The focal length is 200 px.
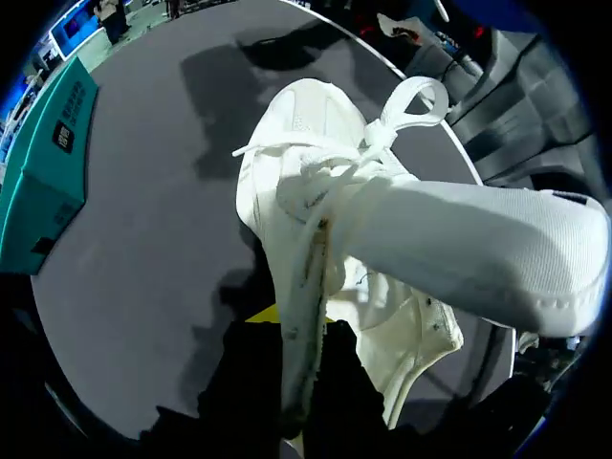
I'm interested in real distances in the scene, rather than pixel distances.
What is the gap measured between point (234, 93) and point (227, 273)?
0.794 ft

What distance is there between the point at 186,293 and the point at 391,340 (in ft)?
0.737

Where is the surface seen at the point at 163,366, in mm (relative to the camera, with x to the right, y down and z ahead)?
(-164, 166, 160)

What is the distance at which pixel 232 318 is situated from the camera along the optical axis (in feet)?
0.606

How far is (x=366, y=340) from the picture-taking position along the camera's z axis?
185 mm

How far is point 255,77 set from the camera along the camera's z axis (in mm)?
241

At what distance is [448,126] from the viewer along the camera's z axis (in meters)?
0.287

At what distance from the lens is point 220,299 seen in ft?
0.612

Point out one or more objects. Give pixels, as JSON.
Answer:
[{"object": "broad tongue", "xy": [478, 253]}, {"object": "shoe", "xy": [325, 144]}]

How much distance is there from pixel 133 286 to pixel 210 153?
0.186 m

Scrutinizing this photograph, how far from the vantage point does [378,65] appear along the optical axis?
0.953 feet

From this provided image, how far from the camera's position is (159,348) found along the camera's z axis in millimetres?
164

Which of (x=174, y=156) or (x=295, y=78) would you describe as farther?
(x=295, y=78)

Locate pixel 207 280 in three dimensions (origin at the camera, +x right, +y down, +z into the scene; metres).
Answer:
(-0.094, 0.053, 0.188)

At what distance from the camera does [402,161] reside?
0.796 feet

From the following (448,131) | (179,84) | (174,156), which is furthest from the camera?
(448,131)

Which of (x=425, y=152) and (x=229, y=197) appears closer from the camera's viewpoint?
(x=229, y=197)

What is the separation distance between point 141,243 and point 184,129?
154 millimetres
